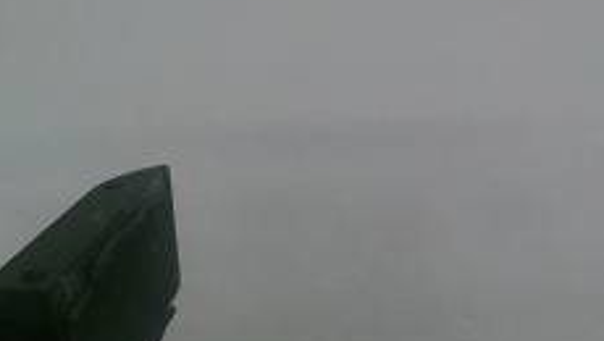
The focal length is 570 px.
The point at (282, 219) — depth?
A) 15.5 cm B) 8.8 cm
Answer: A
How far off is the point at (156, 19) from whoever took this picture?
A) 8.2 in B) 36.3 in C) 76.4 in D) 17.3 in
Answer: A
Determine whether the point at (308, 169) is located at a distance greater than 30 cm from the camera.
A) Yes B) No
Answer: B
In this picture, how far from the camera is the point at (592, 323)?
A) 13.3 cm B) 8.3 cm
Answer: A
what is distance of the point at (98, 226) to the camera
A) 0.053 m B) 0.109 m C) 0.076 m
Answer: C
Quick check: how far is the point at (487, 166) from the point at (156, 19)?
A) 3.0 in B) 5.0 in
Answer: B
